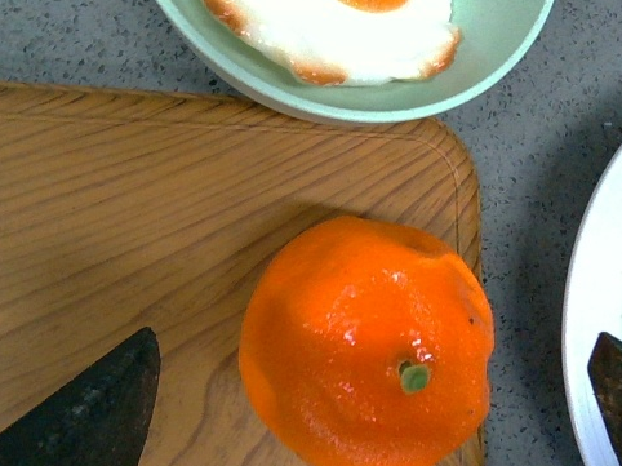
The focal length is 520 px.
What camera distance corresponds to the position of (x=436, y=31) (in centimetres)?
18.1

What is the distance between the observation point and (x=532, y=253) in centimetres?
20.8

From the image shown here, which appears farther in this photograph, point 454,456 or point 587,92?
point 587,92

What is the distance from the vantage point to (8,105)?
0.16 m

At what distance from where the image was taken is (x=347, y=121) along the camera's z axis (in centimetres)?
14.2

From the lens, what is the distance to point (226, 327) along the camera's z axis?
0.538 feet

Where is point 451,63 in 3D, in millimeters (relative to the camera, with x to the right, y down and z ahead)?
(47, -57, 175)

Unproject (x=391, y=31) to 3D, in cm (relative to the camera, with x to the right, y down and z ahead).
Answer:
(2.7, -6.8, 17.5)

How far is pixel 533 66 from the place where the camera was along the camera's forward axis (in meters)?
0.22

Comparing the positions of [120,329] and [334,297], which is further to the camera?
[120,329]

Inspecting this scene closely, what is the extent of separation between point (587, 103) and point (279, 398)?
188 mm

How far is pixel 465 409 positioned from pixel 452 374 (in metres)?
0.01

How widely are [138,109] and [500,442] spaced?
0.18 metres

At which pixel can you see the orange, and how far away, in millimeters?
(364, 345), 122 millimeters

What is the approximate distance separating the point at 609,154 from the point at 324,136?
0.13 metres

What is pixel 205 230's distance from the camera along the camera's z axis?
0.17 meters

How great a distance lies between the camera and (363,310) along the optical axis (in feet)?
0.41

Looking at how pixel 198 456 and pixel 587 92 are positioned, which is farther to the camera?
pixel 587 92
